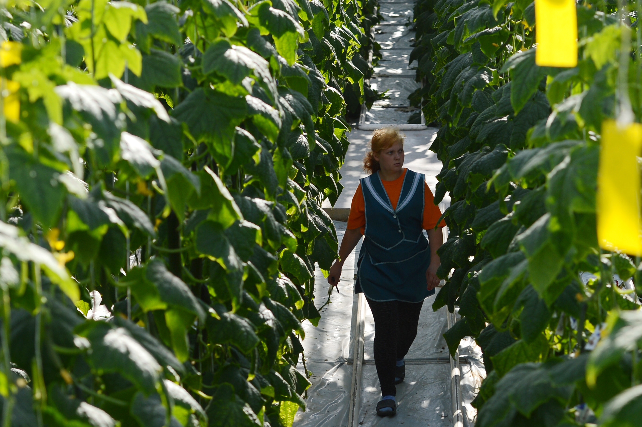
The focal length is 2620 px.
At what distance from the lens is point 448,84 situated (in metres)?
10.1

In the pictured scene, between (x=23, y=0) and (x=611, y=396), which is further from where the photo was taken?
(x=23, y=0)

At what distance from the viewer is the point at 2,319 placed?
417 cm

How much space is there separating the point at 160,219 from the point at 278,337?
187 centimetres

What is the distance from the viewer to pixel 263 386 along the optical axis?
741 centimetres

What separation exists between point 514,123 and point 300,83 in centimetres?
83

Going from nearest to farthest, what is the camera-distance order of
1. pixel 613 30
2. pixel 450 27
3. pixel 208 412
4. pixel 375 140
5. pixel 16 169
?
1. pixel 16 169
2. pixel 613 30
3. pixel 208 412
4. pixel 375 140
5. pixel 450 27

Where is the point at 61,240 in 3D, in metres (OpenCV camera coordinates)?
(-0.44, 0.05, 4.51)

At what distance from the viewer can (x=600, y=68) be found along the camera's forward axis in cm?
506

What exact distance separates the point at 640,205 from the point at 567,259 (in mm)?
1153

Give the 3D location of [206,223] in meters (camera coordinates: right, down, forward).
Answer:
(-0.25, 0.02, 5.82)

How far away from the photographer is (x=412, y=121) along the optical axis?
17.5 metres

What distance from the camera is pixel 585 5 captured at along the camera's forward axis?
614cm

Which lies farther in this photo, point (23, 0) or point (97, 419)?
point (23, 0)

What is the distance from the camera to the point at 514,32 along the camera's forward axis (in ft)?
28.7

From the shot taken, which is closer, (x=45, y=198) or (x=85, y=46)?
(x=45, y=198)

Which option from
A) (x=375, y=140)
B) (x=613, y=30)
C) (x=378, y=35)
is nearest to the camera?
(x=613, y=30)

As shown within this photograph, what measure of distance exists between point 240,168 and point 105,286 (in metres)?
0.98

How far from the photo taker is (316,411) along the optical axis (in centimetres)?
1029

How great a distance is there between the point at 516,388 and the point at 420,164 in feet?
36.9

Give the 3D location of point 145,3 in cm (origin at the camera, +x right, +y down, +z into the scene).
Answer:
(-42, -50, 620)

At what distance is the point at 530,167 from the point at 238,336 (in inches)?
72.5

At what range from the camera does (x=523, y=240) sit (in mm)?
4634
